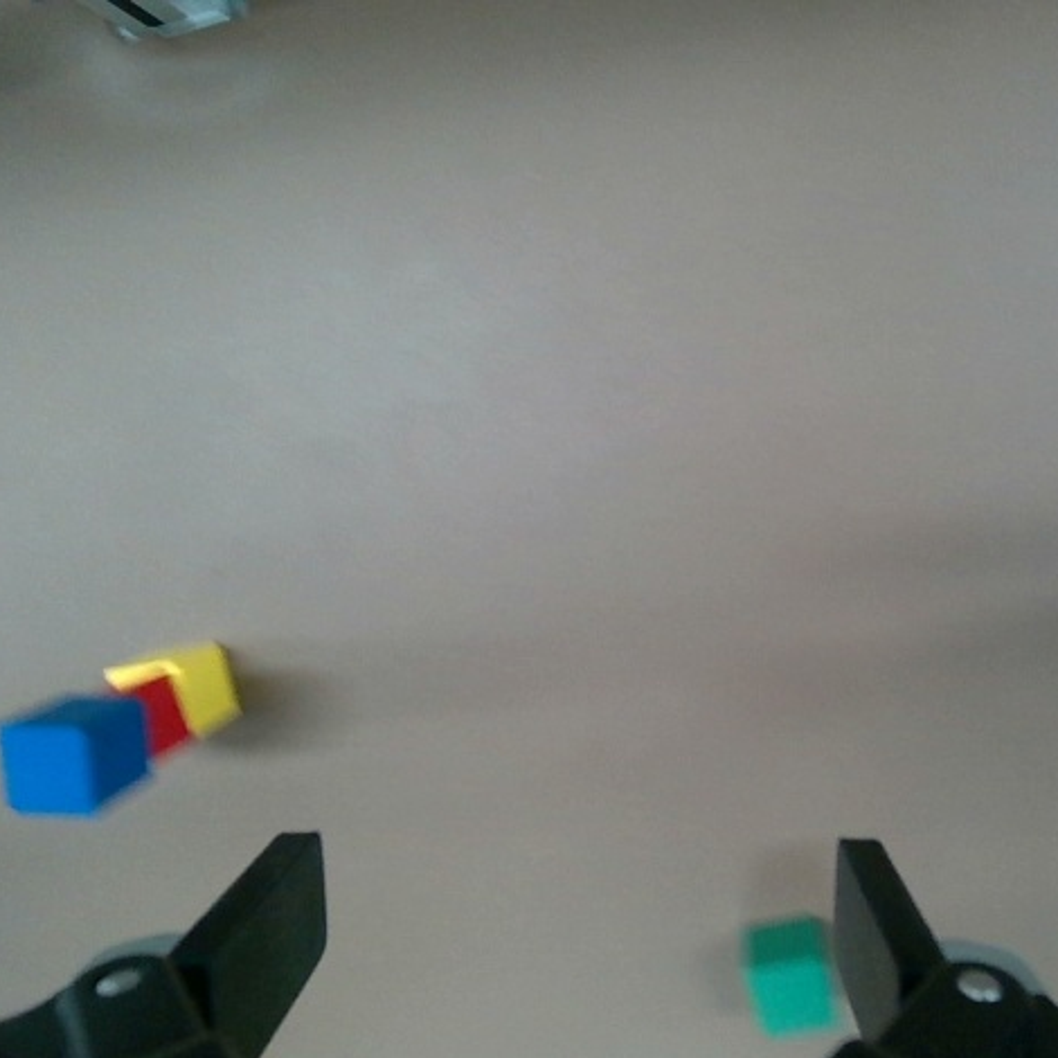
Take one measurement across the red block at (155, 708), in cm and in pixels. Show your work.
Physical span ~ 4.3 cm
Edge pixels: (145, 683), (172, 749)
Span in the image = sqrt((172 - 145)**2 + (749 - 683)**2) = 71 px
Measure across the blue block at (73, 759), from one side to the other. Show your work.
Physical span ~ 6.4 cm
Edge pixels: (73, 698), (73, 813)
Span in the image = 813 - 698 = 115 px
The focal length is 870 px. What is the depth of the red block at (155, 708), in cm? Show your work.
Depth = focal length * physical span / span in the image = 870 * 4.3 / 71 = 52.7 cm
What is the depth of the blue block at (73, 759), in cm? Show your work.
Depth = focal length * physical span / span in the image = 870 * 6.4 / 115 = 48.4 cm
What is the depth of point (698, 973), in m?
0.599
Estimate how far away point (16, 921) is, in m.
0.645
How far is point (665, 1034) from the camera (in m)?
0.610
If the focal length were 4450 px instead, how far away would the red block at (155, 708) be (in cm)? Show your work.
Depth = focal length * physical span / span in the image = 4450 * 4.3 / 71 = 269.5 cm
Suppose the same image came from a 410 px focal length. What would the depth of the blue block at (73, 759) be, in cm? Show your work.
Depth = focal length * physical span / span in the image = 410 * 6.4 / 115 = 22.8 cm
